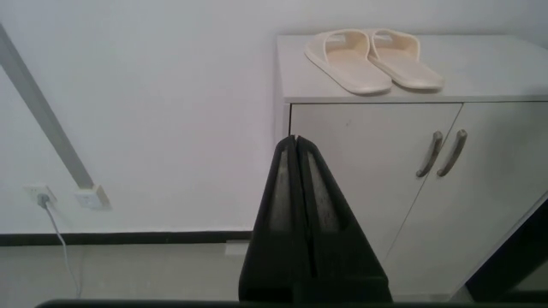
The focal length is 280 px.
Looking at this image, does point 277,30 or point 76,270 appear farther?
point 76,270

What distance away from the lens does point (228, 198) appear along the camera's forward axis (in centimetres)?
98.1

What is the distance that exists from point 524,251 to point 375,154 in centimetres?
54.4

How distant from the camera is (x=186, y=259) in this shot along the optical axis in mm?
1076

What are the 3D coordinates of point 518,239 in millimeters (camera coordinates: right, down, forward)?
(642, 208, 699)

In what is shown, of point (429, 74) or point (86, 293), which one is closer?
point (429, 74)

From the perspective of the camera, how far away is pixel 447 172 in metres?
0.519

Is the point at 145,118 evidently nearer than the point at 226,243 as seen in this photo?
Yes

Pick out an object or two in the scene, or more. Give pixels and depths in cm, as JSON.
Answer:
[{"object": "wall socket", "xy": [40, 197], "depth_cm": 92.2}, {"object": "white cabinet", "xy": [360, 162], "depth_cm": 50.5}]

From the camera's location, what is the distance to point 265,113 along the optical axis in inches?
30.53

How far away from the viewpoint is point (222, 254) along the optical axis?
1.091m

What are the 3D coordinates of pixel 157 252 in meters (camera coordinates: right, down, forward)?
(-0.450, 0.373, 1.089)

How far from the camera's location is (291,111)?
16.78 inches

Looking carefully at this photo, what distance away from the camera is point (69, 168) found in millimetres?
839

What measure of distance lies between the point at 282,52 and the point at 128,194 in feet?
2.364

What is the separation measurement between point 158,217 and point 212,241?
0.233m

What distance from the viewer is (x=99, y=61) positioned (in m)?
0.669

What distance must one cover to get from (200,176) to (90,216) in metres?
0.463
